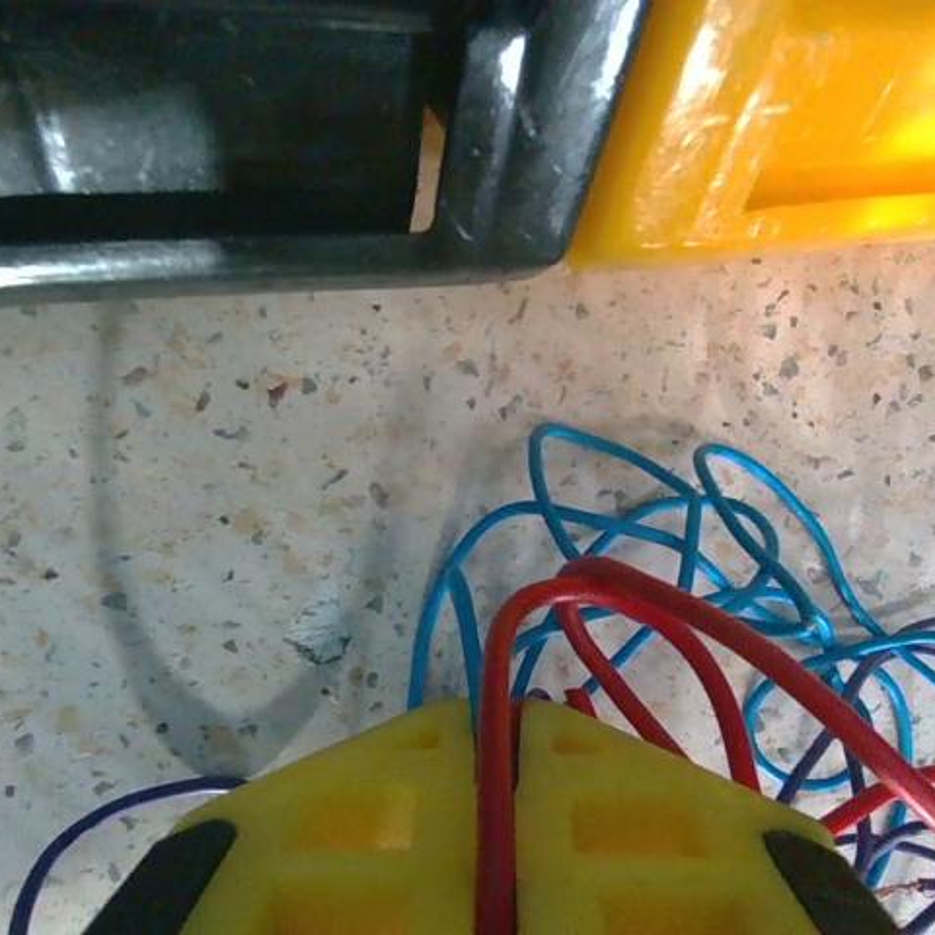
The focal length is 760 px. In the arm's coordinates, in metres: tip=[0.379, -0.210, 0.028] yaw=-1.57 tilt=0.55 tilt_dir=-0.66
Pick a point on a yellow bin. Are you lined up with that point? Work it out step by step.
Yellow bin: pixel (799, 125)
Spot straight below the gripper: (457, 702)
Error right in the picture ≈ 0.020 m
Error up in the picture ≈ 0.067 m
Picture right, in the arm's axes = (cos(yaw), sin(yaw)) = (cos(-1.57), sin(-1.57)) = (0.001, -1.000)
Picture up, in the arm's axes = (-sin(yaw), cos(yaw)) = (1.000, 0.001)
Move = error right * picture right + error up * picture up = 0.020 * (0.001, -1.000) + 0.067 * (1.000, 0.001) = (0.067, -0.020) m
Goal = tip + move = (0.379, -0.210) + (0.067, -0.020) = (0.446, -0.230) m
Distance to move = sqrt(0.067^2 + (-0.020)^2) = 0.070 m
Lined up (within 0.02 m)? 0.070 >= 0.02, so no
